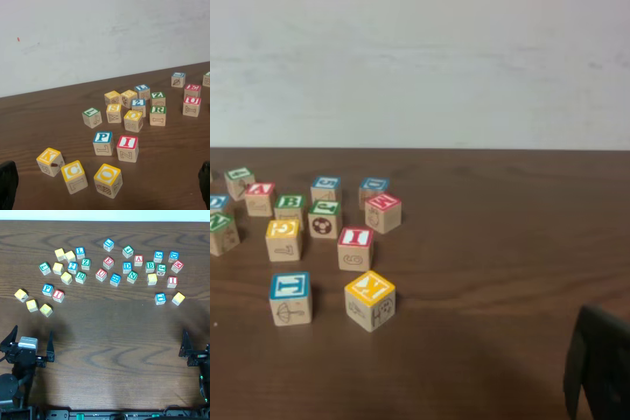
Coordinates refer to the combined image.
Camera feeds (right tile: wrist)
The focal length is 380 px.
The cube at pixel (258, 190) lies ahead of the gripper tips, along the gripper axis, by 33.8 cm.
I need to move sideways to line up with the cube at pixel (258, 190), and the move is 13.8 cm to the left.
